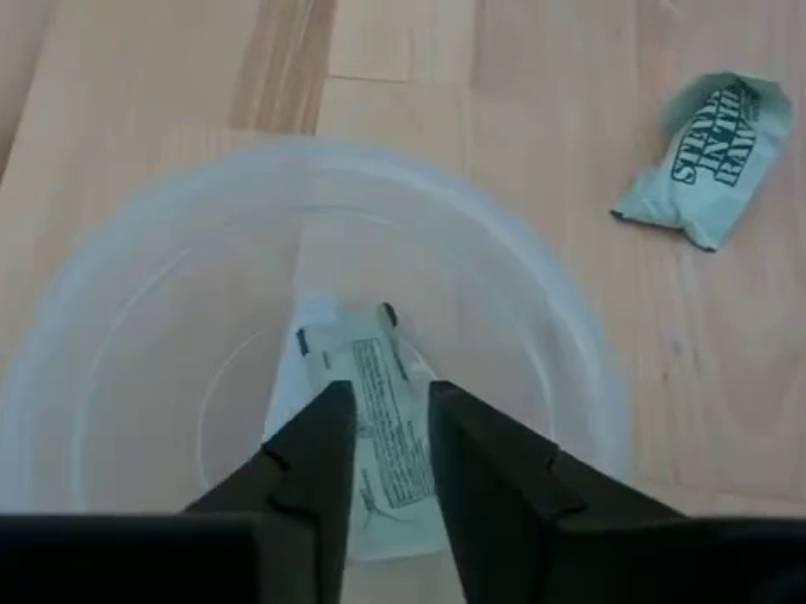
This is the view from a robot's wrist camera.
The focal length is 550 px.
The width of the pale green paper packet seen at (727, 119) is 2.6 cm.
The estimated length of the pale green paper packet seen at (727, 119) is 4.2 cm.
The pale green paper packet seen at (727, 119) sits 14.4 cm from the camera.
The camera is separated from the container by 15.6 cm.
